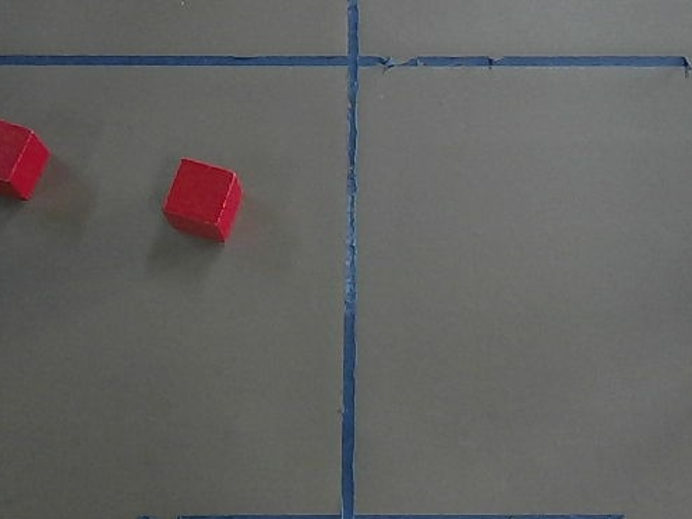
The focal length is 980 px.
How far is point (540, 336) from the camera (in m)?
0.809
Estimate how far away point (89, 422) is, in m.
0.783
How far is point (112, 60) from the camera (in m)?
0.898
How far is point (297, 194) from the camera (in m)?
0.854
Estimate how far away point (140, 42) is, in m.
0.901
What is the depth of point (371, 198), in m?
0.852
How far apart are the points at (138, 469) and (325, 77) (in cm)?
37.2
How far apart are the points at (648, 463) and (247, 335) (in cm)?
33.7
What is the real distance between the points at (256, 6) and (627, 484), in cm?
53.2
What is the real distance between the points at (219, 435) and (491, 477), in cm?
21.8
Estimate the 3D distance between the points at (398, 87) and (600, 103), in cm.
18.5
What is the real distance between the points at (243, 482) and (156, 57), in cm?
38.7
